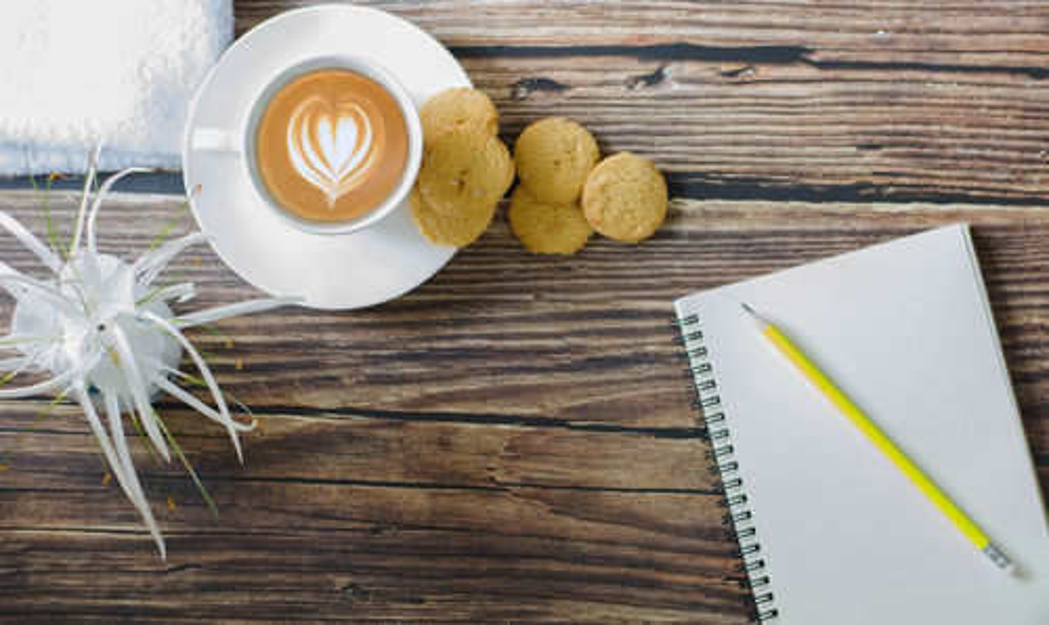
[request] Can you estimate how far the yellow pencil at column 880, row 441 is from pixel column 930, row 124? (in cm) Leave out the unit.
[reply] 16.5
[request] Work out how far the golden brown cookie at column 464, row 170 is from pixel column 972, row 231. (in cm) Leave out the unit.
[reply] 26.3
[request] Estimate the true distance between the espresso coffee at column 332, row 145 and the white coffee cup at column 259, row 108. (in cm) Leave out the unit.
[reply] 3.8
